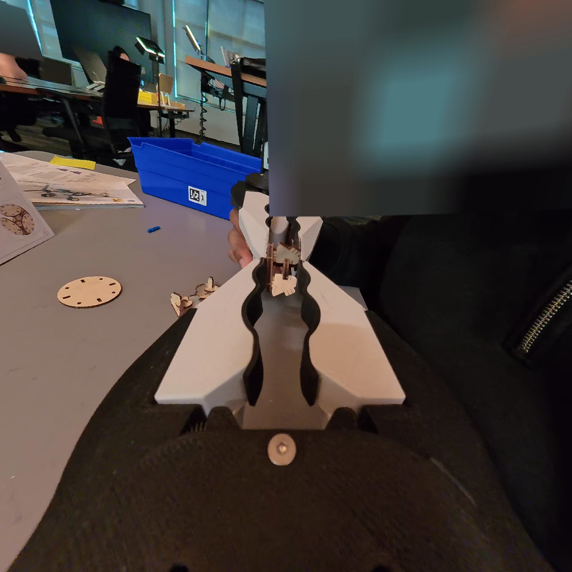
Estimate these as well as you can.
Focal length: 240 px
Tell me the distance between the camera and the point at (367, 381). Tell me briefly.
Measured from the camera, the point at (367, 381) is 68mm away.

Which sits further from the lens, the point at (442, 394) or the point at (184, 210)? Use a full sentence.
Comparing how far the point at (184, 210) and the point at (442, 394) are from the camera, the farther is the point at (184, 210).

Has the point at (90, 305) got more than 100mm of space between it and the camera? Reply YES or NO.
YES

